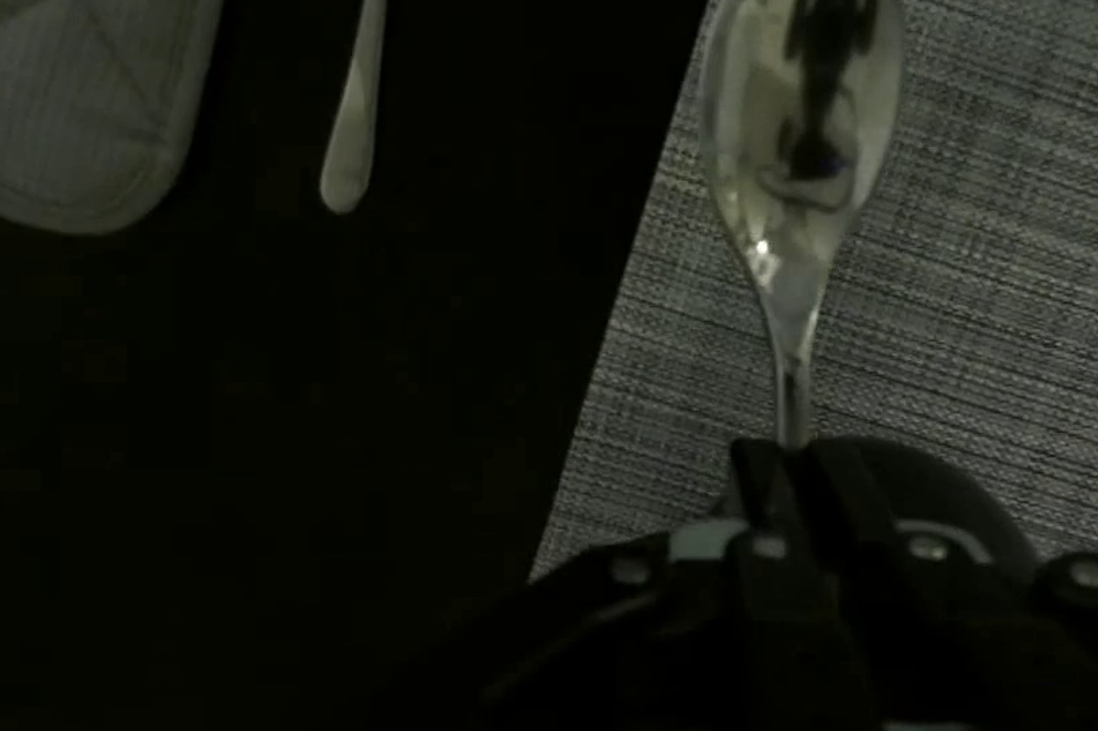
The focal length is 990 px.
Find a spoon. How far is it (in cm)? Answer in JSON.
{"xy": [808, 34], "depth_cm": 16.4}
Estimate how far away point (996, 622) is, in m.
0.10
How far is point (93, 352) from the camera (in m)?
0.32
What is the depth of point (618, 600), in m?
0.11
